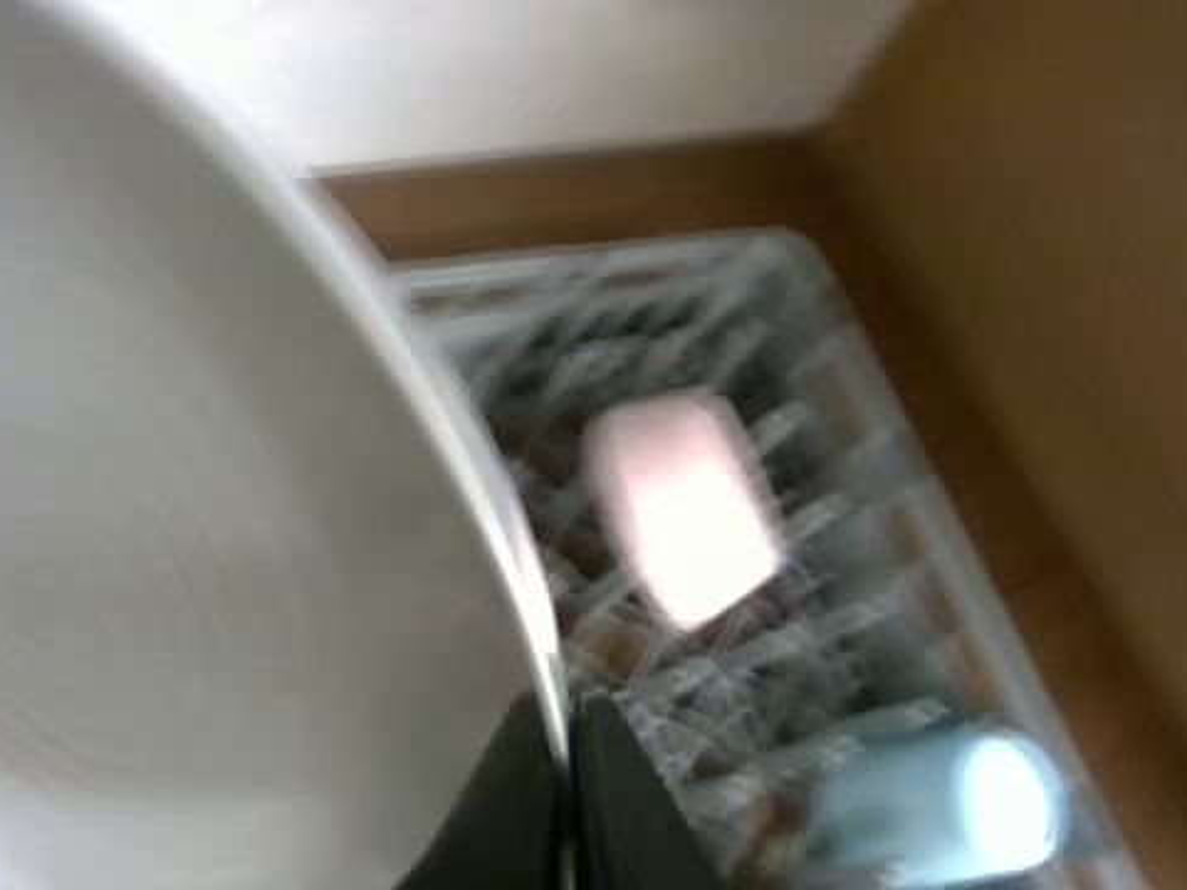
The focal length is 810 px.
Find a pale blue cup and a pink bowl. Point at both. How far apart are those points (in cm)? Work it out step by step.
Pale blue cup: at (965, 804), depth ≈ 35.3 cm
Pink bowl: at (681, 508), depth ≈ 36.8 cm
Gap across the image ≈ 18.0 cm
Depth gap = 36.8 - 35.3 = 1.5 cm
Total distance = sqrt(gap across the image^2 + depth gap^2) = sqrt(18.0^2 + 1.5^2) = 18.1 cm
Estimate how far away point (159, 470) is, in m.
0.111
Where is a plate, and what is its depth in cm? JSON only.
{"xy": [75, 446], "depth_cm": 11.3}
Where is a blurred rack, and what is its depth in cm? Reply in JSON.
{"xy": [866, 569], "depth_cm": 46.8}
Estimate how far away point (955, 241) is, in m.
0.620
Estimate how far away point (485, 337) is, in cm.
45.9
